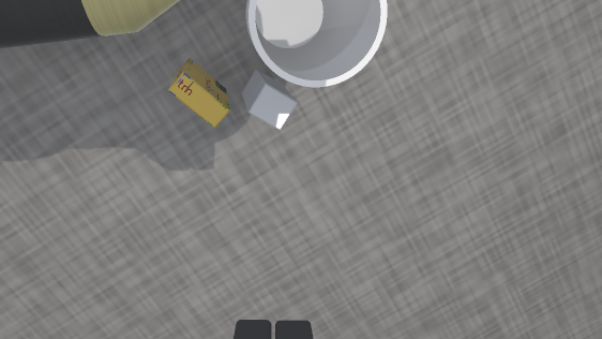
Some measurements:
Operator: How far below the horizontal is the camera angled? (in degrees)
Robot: 68
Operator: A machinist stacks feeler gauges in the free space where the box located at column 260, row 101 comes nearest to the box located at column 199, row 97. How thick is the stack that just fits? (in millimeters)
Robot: 10
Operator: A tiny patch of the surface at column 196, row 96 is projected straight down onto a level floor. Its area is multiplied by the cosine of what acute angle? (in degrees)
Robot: 0
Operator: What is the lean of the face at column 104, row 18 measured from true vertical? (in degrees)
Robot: 42
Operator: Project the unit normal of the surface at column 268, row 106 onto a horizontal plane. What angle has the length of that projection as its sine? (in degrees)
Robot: 0
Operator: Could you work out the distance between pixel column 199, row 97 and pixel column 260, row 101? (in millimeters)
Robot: 33
